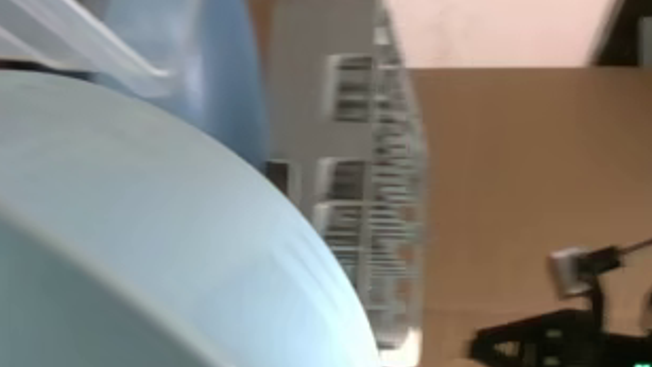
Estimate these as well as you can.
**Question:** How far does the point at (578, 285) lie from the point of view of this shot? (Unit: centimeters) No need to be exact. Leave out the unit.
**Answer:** 56

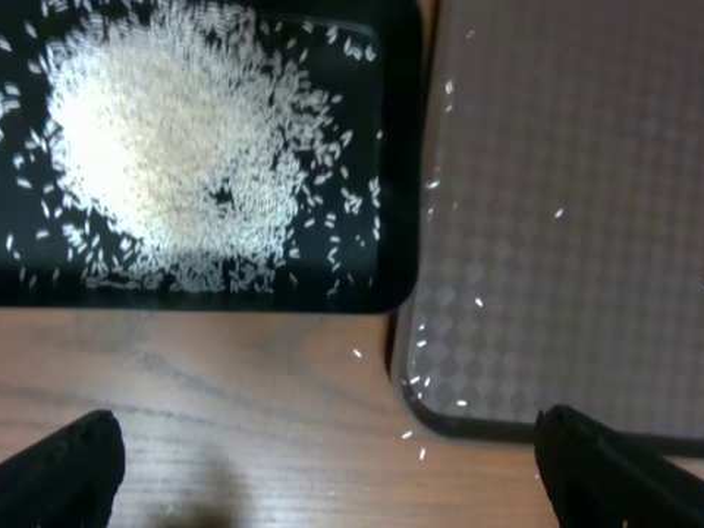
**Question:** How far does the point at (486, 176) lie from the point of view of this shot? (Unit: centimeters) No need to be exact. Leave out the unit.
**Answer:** 31

